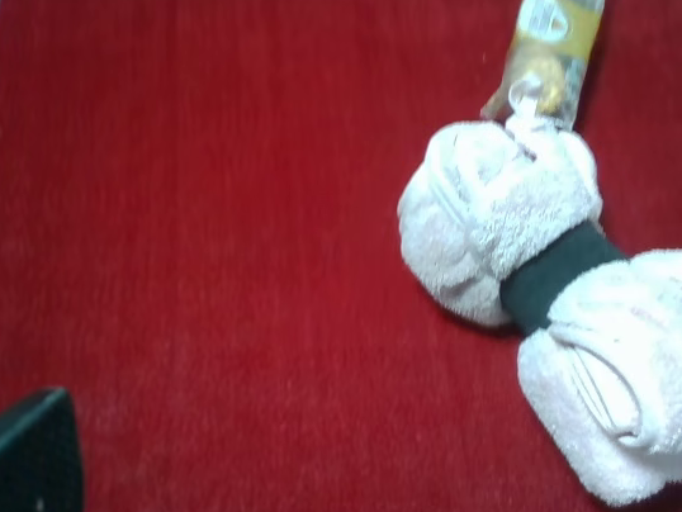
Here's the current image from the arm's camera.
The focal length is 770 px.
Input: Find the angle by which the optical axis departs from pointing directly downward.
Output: 26 deg.
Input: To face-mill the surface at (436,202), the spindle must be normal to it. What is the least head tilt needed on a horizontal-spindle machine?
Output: 39 deg.
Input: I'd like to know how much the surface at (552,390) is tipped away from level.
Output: 69 deg.
